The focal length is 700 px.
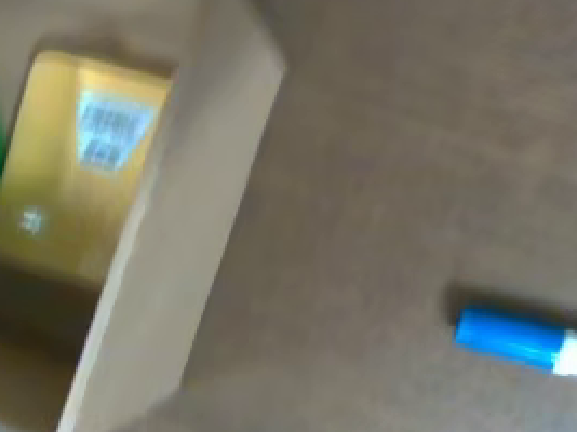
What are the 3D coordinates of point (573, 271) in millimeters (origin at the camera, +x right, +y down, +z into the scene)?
(110, 21, 261)

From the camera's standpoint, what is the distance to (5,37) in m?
0.30

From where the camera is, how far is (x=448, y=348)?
266 millimetres

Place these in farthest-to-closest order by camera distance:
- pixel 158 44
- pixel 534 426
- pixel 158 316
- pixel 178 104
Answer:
pixel 158 44
pixel 534 426
pixel 158 316
pixel 178 104

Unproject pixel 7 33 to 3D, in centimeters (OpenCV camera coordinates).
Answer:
(-11.2, -7.3, 29.6)

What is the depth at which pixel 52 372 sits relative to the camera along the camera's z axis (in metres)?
0.26

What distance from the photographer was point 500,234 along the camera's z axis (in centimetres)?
26.5

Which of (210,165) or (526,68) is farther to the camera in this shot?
(526,68)

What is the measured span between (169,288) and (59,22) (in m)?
0.13

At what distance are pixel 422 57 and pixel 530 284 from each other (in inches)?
3.85

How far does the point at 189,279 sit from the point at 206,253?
1.4cm

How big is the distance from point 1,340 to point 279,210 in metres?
0.12

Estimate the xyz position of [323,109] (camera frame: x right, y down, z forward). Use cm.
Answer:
(1.4, -4.2, 27.8)

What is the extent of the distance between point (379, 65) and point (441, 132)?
36mm

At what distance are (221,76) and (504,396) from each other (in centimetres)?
16.0

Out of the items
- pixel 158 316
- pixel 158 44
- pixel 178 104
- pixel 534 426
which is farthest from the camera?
pixel 158 44

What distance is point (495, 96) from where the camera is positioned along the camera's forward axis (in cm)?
26.9

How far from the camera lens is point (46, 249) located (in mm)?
277

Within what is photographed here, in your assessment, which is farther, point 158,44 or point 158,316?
point 158,44

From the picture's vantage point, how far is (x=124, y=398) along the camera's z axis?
0.22 m

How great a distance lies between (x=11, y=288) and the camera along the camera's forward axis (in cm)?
29.0

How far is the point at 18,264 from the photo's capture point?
0.29 m
